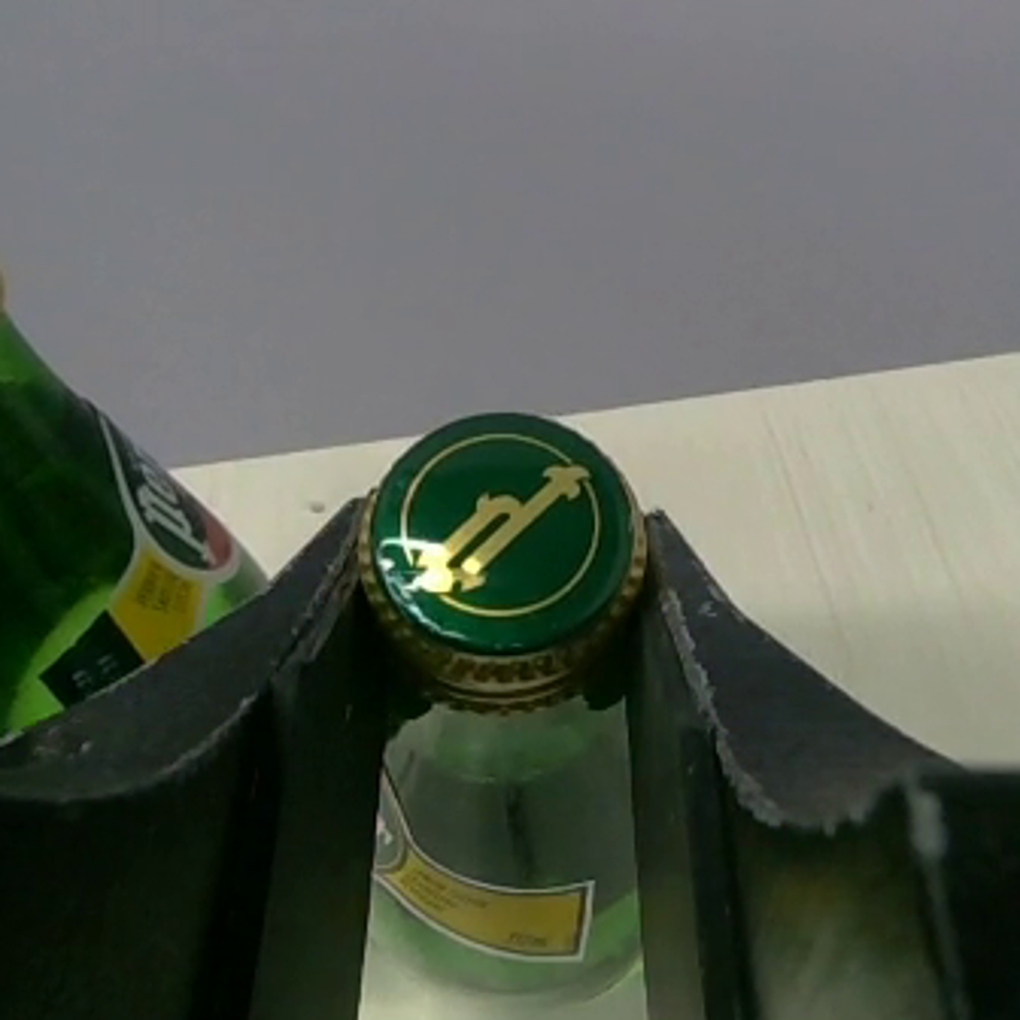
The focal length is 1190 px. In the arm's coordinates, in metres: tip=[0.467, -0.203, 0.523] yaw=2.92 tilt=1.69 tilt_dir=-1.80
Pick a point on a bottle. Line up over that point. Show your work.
Bottle: at (56, 560)
Where the gripper would land: (519, 534)
Gap right in the picture ≈ -0.072 m
Gap up in the picture ≈ 0.016 m (measured parallel to the ground, though from here the point appears below the landing spot)
Picture right, in the arm's axes = (cos(yaw), sin(yaw)) = (cos(2.92), sin(2.92)) = (-0.976, 0.220)
Picture up, in the arm's axes = (-sin(yaw), cos(yaw)) = (-0.220, -0.976)
Move = gap right × picture right + gap up × picture up = -0.072 × (-0.976, 0.220) + 0.016 × (-0.220, -0.976) = (0.067, -0.031) m
New position = tip + move = (0.467, -0.203) + (0.067, -0.031) = (0.534, -0.234) m
Length of the move = √(0.067² + (-0.031)²) = 0.074 m
Lined up before moving (within 0.02 m)? 0.074 ≥ 0.02, so no
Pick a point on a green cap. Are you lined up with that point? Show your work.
Green cap: at (499, 529)
Where the gripper would land: (519, 534)
Gap right in the picture ≈ 0.000 m
Gap up in the picture ≈ -0.016 m
Picture right, in the arm's axes = (cos(yaw), sin(yaw)) = (cos(2.92), sin(2.92)) = (-0.976, 0.220)
Picture up, in the arm's axes = (-sin(yaw), cos(yaw)) = (-0.220, -0.976)
Move = gap right × picture right + gap up × picture up = 0.000 × (-0.976, 0.220) + (-0.016) × (-0.220, -0.976) = (0.004, 0.016) m
New position = tip + move = (0.467, -0.203) + (0.004, 0.016) = (0.471, -0.187) m
Length of the move = √(0.004² + 0.016²) = 0.016 m
Lined up (within 0.02 m)? 0.016 < 0.02, so yes
